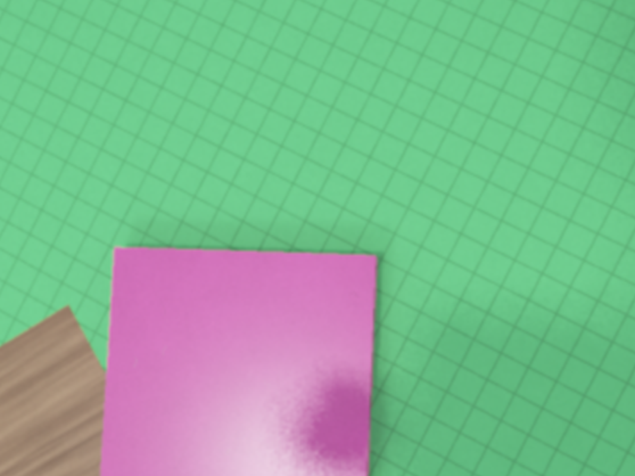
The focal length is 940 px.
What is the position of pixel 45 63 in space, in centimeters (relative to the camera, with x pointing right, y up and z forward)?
(-8.8, 5.7, 30.5)

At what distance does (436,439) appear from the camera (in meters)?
0.276

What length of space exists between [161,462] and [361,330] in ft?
0.234

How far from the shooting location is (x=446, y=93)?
0.939ft

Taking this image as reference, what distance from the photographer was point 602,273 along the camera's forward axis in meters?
0.275

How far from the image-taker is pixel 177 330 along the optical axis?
0.920 ft

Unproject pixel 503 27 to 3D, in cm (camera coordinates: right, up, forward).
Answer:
(5.5, 6.3, 28.6)

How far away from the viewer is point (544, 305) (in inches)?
10.86

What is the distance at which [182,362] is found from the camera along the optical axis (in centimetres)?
27.9

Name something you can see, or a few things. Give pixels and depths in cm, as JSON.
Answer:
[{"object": "tile", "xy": [239, 385], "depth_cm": 27.6}]

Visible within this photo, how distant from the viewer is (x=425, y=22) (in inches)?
11.39

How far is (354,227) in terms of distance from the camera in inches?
11.25
